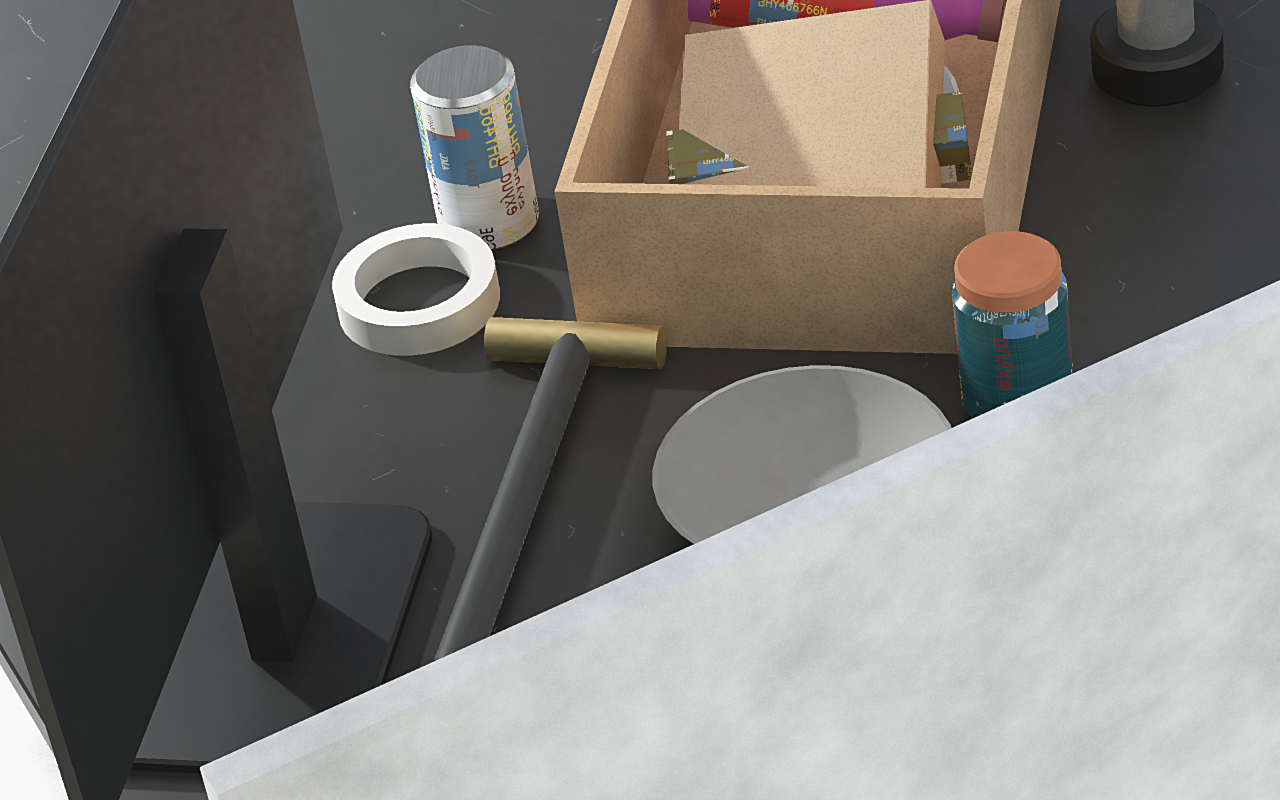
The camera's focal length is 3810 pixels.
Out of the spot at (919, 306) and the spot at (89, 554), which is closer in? the spot at (89, 554)
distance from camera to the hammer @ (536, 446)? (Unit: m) approx. 2.27 m
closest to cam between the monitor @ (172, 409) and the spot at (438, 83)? the monitor @ (172, 409)
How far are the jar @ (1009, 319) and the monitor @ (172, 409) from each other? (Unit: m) approx. 0.49 m
